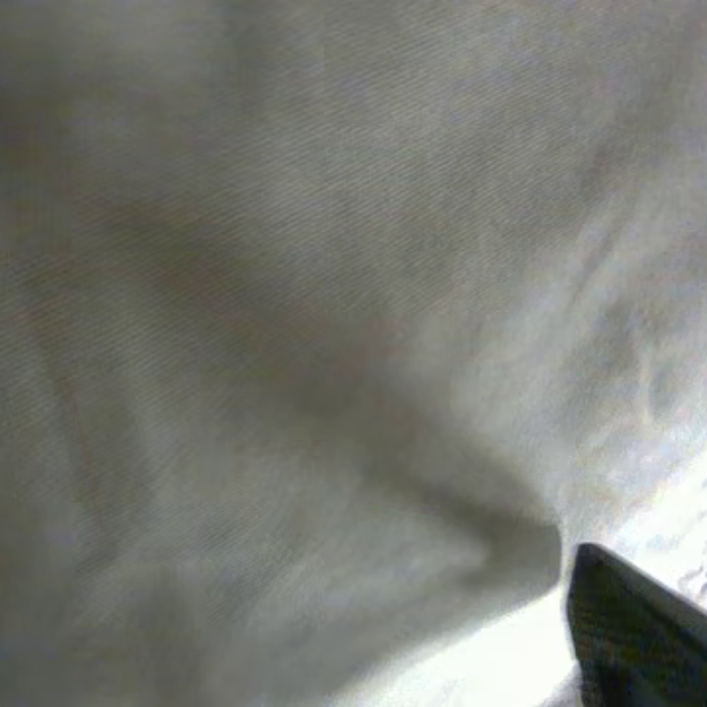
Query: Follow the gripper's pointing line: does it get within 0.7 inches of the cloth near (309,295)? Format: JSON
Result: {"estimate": false}
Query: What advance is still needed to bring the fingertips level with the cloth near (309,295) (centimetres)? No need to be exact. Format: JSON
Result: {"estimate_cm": 3}
